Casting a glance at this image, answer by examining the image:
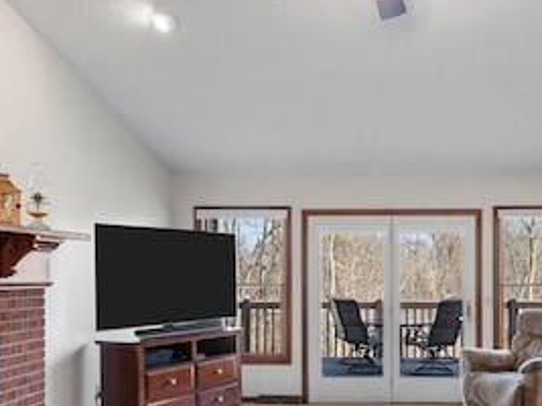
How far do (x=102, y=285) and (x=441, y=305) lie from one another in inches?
120

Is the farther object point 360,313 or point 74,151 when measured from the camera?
point 360,313

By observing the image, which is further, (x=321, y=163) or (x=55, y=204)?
(x=321, y=163)

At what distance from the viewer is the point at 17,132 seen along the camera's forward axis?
173 inches

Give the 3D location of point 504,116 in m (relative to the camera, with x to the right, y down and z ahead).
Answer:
(1.87, -0.69, 5.14)

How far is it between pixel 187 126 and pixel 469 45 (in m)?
2.46

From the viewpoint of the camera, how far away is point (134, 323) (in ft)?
16.4

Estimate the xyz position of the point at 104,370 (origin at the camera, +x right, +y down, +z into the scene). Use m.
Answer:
(-1.16, 1.21, 4.92)

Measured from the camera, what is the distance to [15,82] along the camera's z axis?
173 inches

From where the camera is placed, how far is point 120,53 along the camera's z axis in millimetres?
4795

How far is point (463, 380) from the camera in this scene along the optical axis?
5.37 m

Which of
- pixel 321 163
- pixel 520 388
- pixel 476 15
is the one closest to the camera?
pixel 476 15

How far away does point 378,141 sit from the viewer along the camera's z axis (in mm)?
5711

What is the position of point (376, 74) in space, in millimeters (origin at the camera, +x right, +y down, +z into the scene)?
(770, -912, 4776)

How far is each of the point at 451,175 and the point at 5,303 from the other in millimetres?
3955

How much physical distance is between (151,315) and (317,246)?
1885mm

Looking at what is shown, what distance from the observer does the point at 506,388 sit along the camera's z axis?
16.0 ft

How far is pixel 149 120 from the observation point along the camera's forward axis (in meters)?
5.69

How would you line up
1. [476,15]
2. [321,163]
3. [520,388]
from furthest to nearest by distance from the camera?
[321,163]
[520,388]
[476,15]

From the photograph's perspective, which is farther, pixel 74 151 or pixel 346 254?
pixel 346 254

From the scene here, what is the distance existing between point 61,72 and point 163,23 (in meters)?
0.90

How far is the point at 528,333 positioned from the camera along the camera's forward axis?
5.43 meters

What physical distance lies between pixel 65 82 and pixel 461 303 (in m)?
3.81
